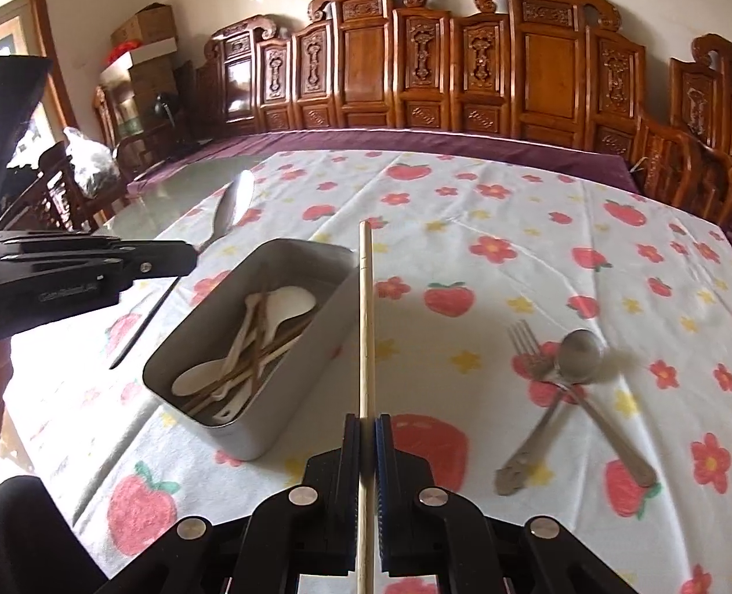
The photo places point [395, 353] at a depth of 0.305 m.
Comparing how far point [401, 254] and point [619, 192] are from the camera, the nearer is point [401, 254].
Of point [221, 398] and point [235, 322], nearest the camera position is point [221, 398].
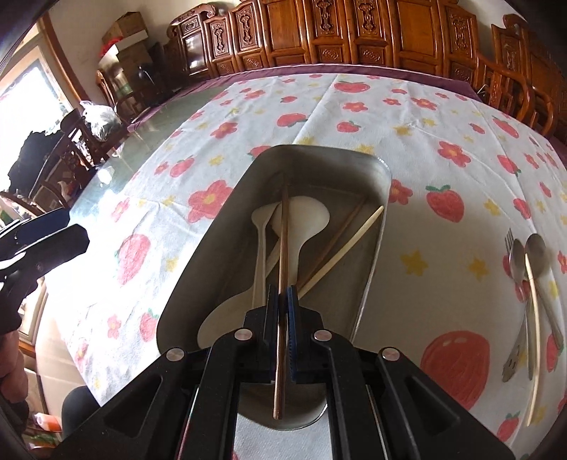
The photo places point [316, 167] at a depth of 0.203 m.
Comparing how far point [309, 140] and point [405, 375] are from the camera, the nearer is point [405, 375].
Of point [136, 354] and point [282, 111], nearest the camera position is point [136, 354].
